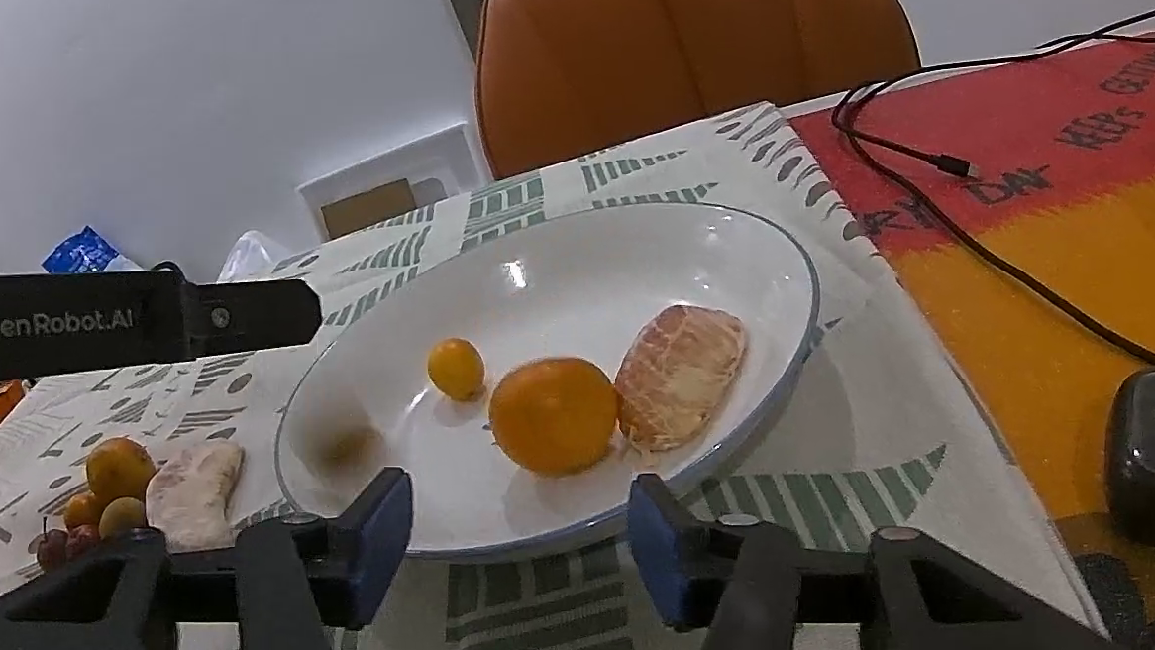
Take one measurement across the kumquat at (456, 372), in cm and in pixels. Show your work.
Actual size ≈ 2.7 cm
Opposite edges: (456, 337), (456, 402)
Size in the image = 402 - 337 = 65 px
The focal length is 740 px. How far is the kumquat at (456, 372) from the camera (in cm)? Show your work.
Distance = focal length × actual size / size in the image = 740 × 2.7 / 65 = 30.7 cm
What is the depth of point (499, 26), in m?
0.737
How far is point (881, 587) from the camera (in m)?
0.073
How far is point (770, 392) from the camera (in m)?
0.193
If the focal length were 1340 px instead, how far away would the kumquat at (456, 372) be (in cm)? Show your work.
Distance = focal length × actual size / size in the image = 1340 × 2.7 / 65 = 55.7 cm
